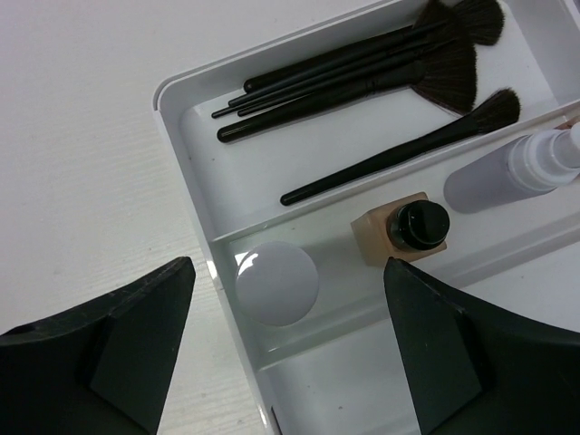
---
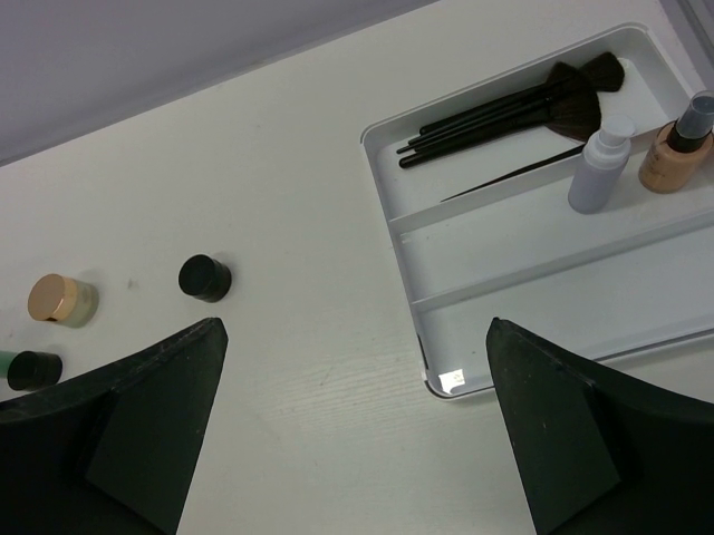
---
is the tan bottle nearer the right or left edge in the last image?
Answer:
right
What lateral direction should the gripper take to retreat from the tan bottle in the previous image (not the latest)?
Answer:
left
